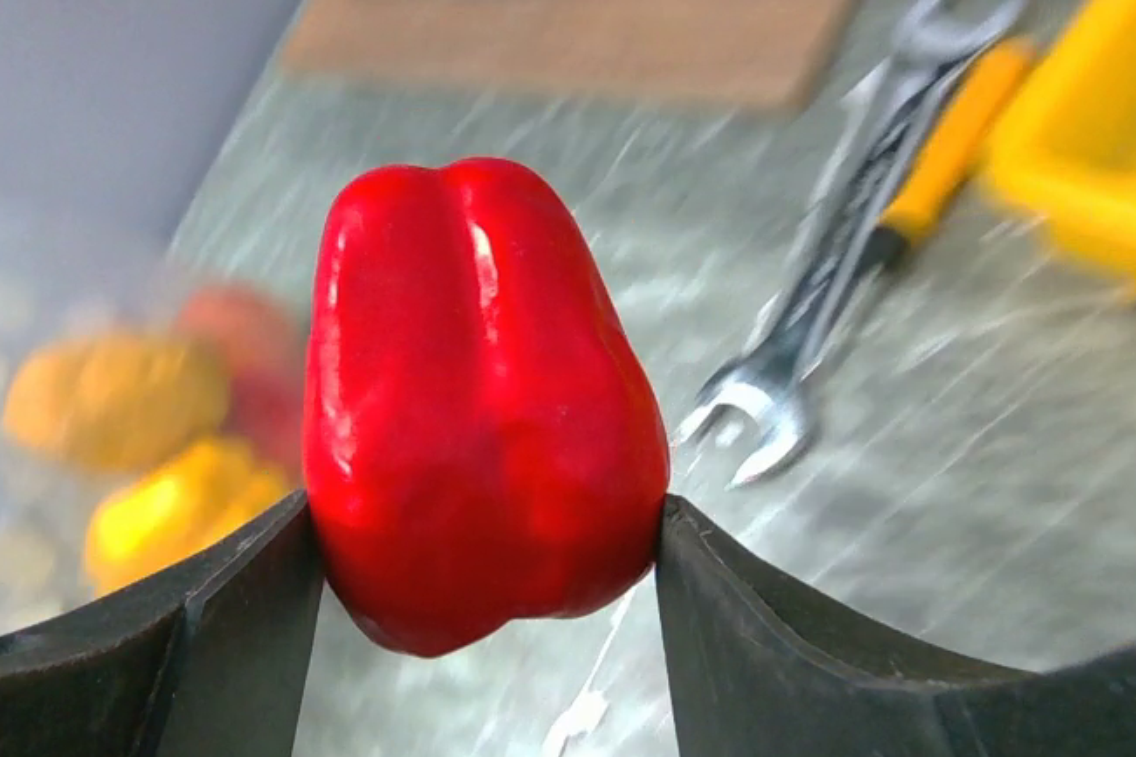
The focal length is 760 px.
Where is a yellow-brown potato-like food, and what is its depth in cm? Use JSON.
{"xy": [117, 393], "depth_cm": 31.3}
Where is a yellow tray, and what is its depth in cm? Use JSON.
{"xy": [1119, 131], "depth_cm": 25.5}
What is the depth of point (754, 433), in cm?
30.1
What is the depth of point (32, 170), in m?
0.590
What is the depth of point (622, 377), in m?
0.131
